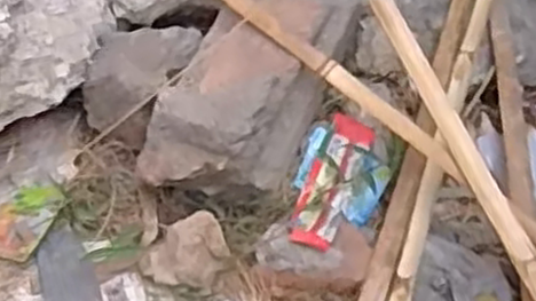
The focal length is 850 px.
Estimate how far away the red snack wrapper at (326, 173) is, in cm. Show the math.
Edge pixels: (352, 118), (298, 244)
Real size ≈ 16.6 cm
Size in pixels = √((352 - 298)² + (244 - 118)²) = 137 px
Depth = focal length · real size / size in pixels = 850 · 16.6 / 137 = 103.0 cm
